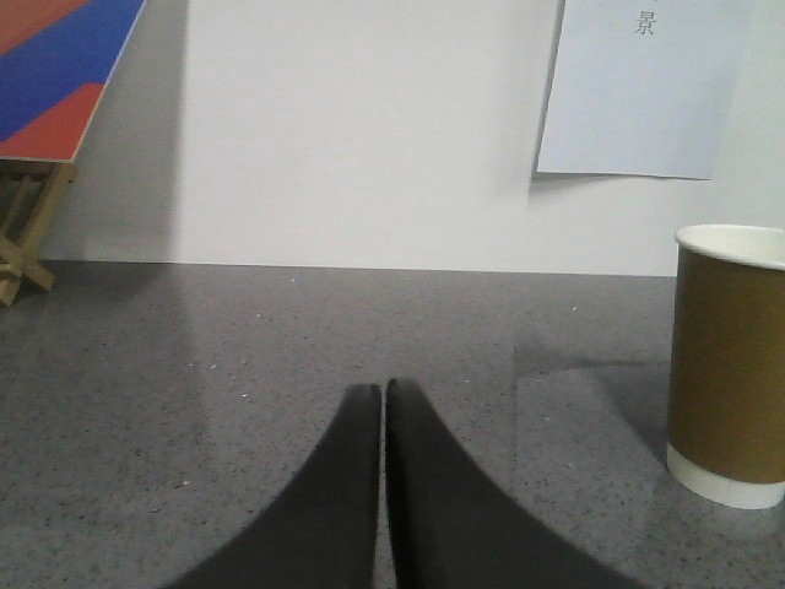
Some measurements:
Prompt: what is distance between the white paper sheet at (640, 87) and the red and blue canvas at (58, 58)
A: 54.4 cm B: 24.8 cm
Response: A

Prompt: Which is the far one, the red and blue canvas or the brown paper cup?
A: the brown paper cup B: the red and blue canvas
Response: B

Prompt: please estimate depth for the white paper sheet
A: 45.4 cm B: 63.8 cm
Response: B

